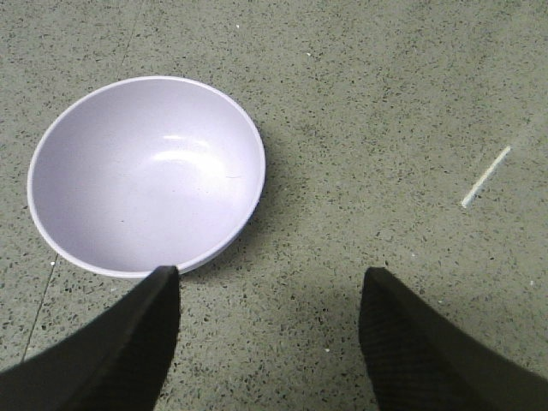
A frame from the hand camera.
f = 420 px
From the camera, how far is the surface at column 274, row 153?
I'd say 32.5 centimetres.
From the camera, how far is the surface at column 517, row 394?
I'd say 6.3 centimetres.
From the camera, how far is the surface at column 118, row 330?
I'd say 8.2 centimetres.
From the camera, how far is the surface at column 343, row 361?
I'd say 25.6 centimetres.
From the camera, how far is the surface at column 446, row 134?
I'd say 34.1 centimetres.
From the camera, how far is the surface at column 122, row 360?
I'd say 7.5 centimetres.
